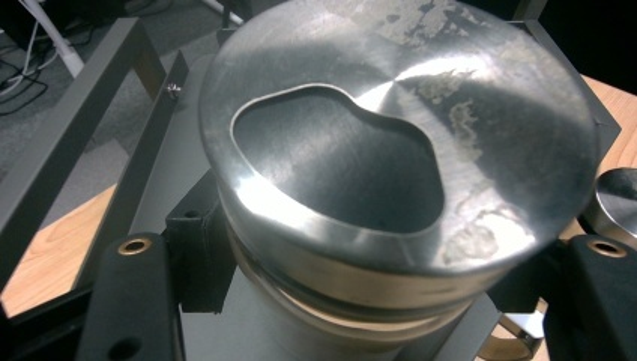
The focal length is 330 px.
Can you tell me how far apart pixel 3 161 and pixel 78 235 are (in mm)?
1735

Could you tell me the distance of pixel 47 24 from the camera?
5.971 feet

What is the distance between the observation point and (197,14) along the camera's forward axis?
218.3 centimetres

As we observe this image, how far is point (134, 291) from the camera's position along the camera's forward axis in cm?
6.1

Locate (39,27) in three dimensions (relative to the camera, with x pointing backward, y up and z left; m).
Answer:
(-2.030, 0.958, 1.746)

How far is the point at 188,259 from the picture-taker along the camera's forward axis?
0.079 meters

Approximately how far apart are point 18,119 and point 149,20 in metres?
0.982

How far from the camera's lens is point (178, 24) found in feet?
6.916

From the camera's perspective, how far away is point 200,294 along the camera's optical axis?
83mm

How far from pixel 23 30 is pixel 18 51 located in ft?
0.561

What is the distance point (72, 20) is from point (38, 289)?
2634 mm

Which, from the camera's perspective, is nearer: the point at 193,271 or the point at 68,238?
the point at 193,271

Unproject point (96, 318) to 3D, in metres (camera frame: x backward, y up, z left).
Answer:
(-0.056, -0.024, 0.038)

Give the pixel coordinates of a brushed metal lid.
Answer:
(398, 143)

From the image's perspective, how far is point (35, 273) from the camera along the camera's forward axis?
0.953ft

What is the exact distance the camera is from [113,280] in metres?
0.063

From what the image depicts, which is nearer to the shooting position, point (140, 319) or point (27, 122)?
point (140, 319)
